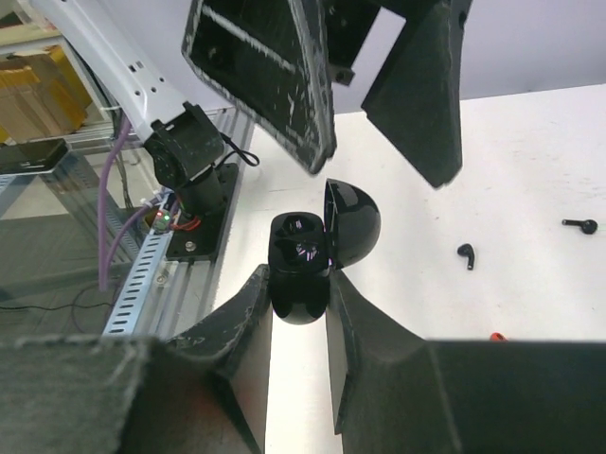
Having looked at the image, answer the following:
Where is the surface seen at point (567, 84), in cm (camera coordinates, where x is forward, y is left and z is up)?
(70.6, -51.0, 28.1)

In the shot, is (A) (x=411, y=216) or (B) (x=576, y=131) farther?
(B) (x=576, y=131)

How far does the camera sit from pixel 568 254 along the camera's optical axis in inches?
15.63

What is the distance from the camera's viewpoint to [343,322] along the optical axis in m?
0.090

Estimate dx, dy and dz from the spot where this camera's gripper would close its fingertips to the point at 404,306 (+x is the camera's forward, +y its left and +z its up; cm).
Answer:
(23.4, -10.6, -6.3)

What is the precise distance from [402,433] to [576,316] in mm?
391

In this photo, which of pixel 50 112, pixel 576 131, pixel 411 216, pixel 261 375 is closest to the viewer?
pixel 261 375

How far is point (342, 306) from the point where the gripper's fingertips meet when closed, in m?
0.051

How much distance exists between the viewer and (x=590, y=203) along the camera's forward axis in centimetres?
44.2

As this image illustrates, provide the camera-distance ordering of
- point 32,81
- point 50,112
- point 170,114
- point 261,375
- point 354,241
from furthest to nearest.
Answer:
1. point 50,112
2. point 32,81
3. point 170,114
4. point 354,241
5. point 261,375

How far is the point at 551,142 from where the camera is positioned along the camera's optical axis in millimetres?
534

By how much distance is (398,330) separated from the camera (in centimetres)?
8.4

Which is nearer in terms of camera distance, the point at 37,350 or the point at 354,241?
the point at 37,350

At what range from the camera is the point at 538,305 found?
36.1 cm

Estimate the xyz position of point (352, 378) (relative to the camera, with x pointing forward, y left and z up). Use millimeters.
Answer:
(73, -10, -30)

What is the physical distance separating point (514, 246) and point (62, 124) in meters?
0.862

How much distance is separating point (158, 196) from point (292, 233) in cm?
49.7

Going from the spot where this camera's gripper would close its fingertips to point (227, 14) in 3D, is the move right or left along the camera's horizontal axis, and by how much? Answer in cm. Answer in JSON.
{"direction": "left", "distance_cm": 2.9}

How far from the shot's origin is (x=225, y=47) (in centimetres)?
15.1

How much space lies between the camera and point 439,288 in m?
0.392

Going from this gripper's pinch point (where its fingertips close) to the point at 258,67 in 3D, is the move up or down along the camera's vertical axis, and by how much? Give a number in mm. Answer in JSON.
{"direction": "up", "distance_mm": 80}

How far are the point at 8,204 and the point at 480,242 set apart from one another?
2.640ft

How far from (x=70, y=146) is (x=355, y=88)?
0.581 metres

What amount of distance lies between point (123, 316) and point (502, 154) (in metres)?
0.552

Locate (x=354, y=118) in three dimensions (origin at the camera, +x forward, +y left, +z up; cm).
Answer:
(65.9, -9.0, 19.9)

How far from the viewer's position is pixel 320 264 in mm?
122

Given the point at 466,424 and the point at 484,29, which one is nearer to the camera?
the point at 466,424
